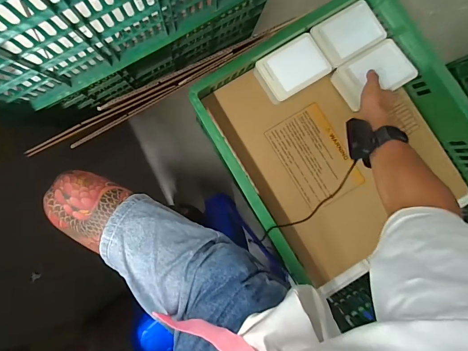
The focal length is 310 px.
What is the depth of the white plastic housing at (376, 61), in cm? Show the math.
Endpoints: (340, 94), (406, 56)
Real size ≈ 16.1 cm
Size in pixels = √((406 − 340)² + (94 − 56)²) = 76 px
Distance = focal length × real size ÷ size in pixels = 310 × 16.1 ÷ 76 = 65.7 cm
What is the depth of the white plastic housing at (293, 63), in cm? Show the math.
Endpoints: (263, 86), (321, 50)
Real size ≈ 15.3 cm
Size in pixels = √((321 − 263)² + (86 − 50)²) = 68 px
Distance = focal length × real size ÷ size in pixels = 310 × 15.3 ÷ 68 = 69.8 cm
